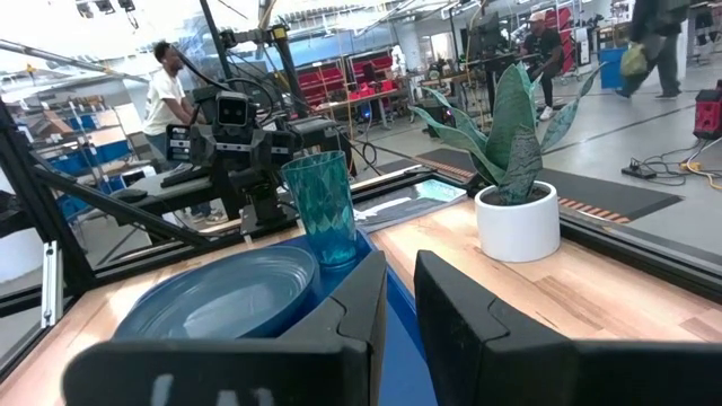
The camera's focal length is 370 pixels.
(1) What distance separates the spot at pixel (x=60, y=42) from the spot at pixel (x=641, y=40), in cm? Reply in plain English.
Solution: Between the spot at pixel (x=60, y=42) and the spot at pixel (x=641, y=40), the distance is 668.5 cm.
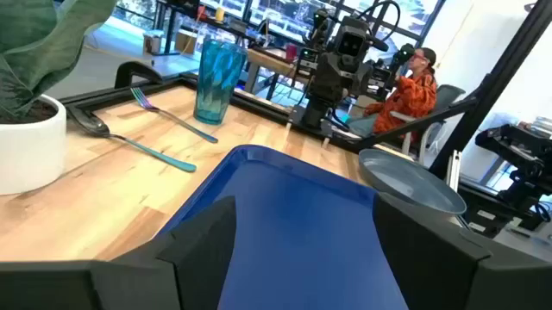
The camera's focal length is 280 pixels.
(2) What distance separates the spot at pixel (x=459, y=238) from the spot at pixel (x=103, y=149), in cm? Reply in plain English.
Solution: Between the spot at pixel (x=459, y=238) and the spot at pixel (x=103, y=149), the distance is 42.5 cm.
